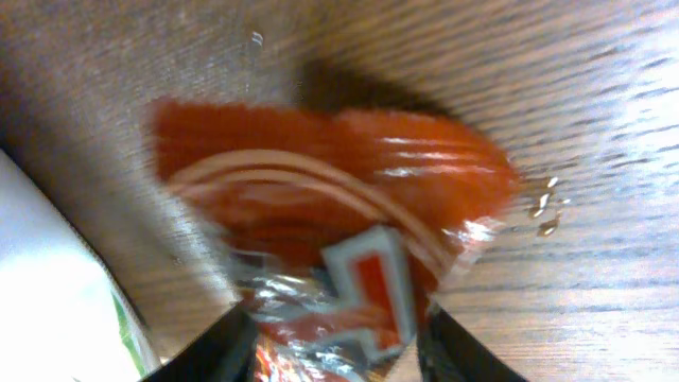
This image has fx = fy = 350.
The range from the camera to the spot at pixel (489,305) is 9 cm.
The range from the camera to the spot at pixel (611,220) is 7 cm.
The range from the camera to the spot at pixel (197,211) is 7 cm.
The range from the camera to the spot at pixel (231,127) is 6 cm.
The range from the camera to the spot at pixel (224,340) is 7 cm.
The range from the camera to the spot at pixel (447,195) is 6 cm.
